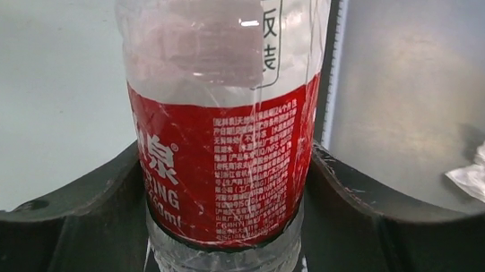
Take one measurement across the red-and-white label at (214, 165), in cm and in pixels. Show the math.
Physical size ≈ 4.8 cm
Opposite edges: (143, 170), (309, 159)
Size in pixels = √((309 − 143)² + (170 − 159)²) = 166 px
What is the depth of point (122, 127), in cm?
32.9
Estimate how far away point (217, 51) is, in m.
0.076
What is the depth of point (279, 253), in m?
0.107
